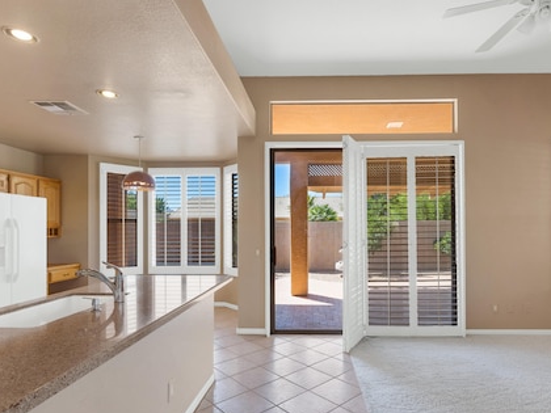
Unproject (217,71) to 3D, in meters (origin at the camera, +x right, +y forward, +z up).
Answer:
(-0.39, 2.64, 0.93)

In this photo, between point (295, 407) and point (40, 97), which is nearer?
point (295, 407)

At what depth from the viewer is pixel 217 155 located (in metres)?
5.68

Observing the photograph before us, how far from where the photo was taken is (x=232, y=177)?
232 inches

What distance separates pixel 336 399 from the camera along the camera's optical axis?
265 centimetres

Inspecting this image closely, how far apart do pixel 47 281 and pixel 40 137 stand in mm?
1805

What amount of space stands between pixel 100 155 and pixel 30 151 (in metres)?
0.88

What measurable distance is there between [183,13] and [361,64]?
2722 millimetres

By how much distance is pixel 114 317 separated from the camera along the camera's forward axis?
5.73 feet

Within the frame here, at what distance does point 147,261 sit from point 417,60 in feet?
16.2

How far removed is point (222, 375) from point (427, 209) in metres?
2.85

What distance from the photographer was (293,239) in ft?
20.9

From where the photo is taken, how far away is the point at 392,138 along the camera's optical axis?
4.31 m

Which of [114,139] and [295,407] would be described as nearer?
[295,407]

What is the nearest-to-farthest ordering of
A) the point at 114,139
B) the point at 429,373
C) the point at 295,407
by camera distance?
1. the point at 295,407
2. the point at 429,373
3. the point at 114,139

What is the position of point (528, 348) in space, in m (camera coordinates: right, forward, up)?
(2.67, 3.53, -1.49)

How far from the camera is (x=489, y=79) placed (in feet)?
13.9

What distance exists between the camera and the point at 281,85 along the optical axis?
450 cm

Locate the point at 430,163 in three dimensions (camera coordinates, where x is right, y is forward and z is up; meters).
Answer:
(1.85, 4.18, 0.50)

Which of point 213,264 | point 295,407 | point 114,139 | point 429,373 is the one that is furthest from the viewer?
point 213,264

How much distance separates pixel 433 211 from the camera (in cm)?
413

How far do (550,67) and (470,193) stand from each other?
1702 millimetres

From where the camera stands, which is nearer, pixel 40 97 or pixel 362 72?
pixel 40 97
